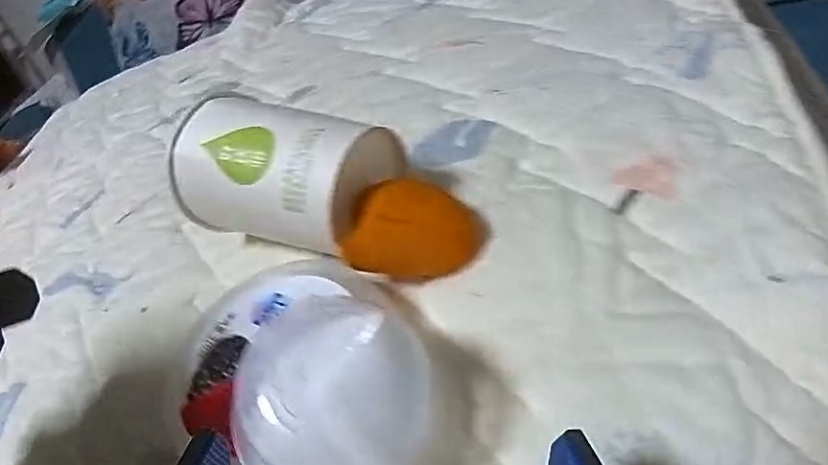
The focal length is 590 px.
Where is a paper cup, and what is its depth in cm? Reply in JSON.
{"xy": [274, 187], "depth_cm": 21.7}
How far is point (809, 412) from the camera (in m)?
0.130
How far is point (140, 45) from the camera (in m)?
1.266
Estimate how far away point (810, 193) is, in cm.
17.6
